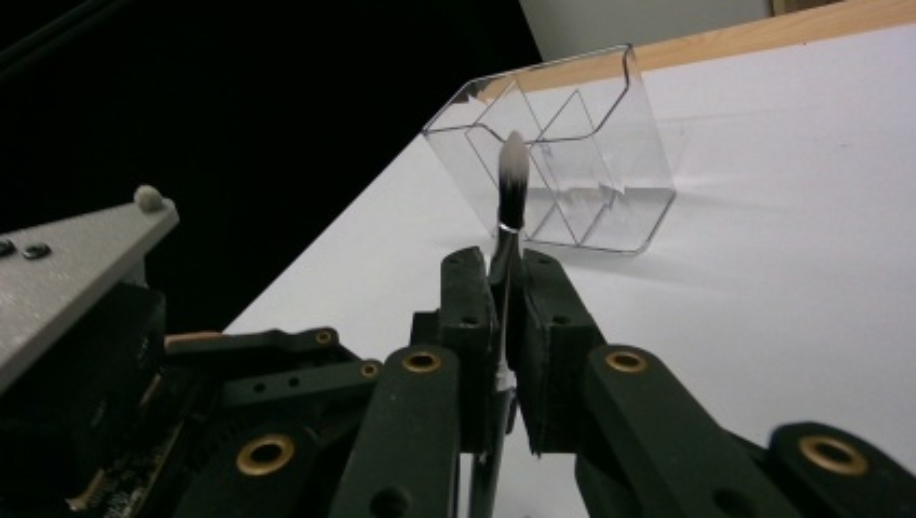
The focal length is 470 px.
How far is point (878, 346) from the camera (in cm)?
18.0
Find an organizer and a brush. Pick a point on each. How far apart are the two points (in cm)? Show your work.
Organizer: pixel (571, 102), depth ≈ 27.9 cm
Brush: pixel (504, 275), depth ≈ 9.4 cm
Difference in the image plane ≈ 11.2 cm
Depth difference = 27.9 − 9.4 = 18.5 cm
Total distance = √(difference in the image plane² + depth difference²) = √(11.2² + 18.5²) = 21.6 cm
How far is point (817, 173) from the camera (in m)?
0.250
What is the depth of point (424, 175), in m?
0.514
